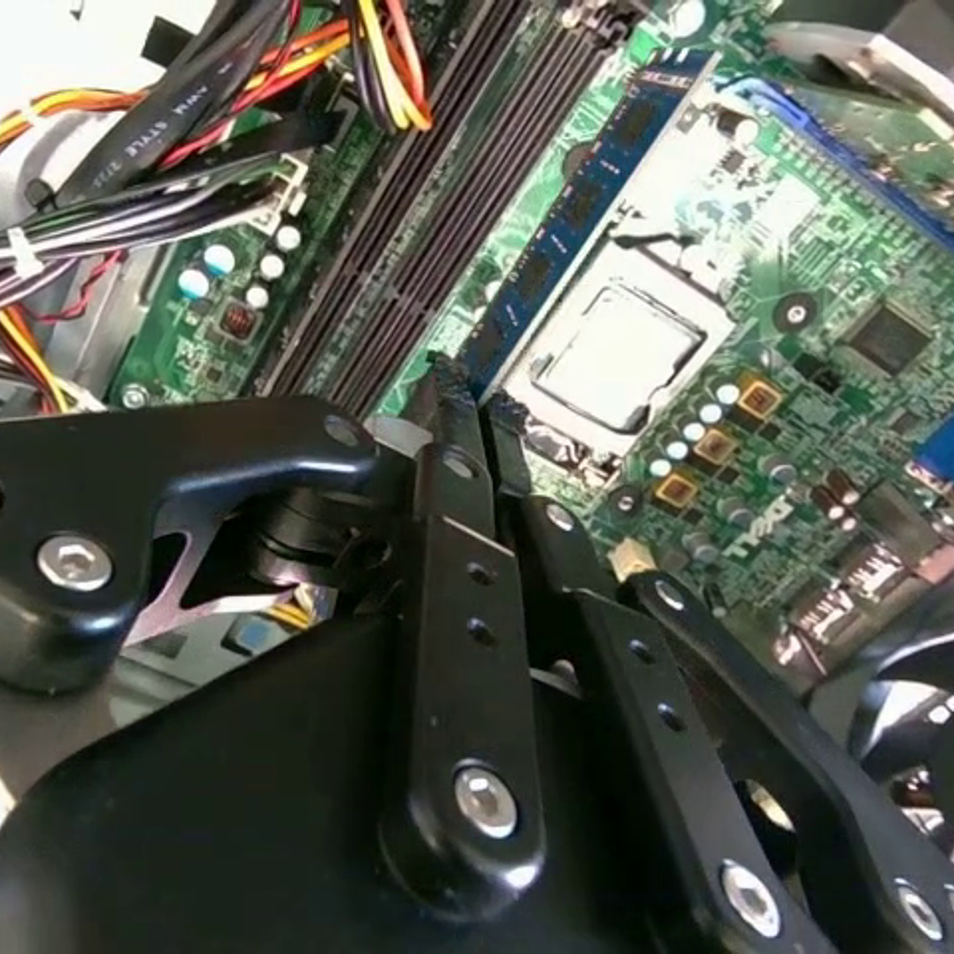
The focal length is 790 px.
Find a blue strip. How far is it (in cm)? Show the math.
Location: (670, 78)
Opposite edges: (466, 366), (687, 52)
Apparent span = sqrt((687 - 466)**2 + (366 - 52)**2) = 384 px
Actual span ~ 7.4 cm
Depth = focal length * actual span / apparent span = 790 * 7.4 / 384 = 15.2 cm
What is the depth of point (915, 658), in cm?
21.1
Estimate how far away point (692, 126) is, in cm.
19.2
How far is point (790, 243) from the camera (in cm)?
20.9
